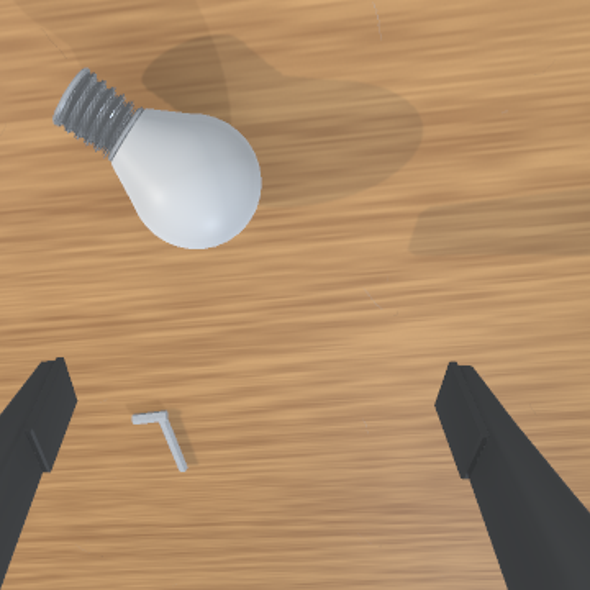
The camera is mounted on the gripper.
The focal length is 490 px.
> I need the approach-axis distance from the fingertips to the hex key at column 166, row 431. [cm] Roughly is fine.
5 centimetres
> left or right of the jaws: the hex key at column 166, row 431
left
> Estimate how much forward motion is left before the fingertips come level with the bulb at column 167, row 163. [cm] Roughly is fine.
3 centimetres
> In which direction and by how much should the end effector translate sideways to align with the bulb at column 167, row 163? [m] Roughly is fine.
left: 0.02 metres
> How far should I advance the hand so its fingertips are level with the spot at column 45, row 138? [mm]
63 millimetres
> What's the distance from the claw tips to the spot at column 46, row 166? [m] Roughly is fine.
0.09 metres
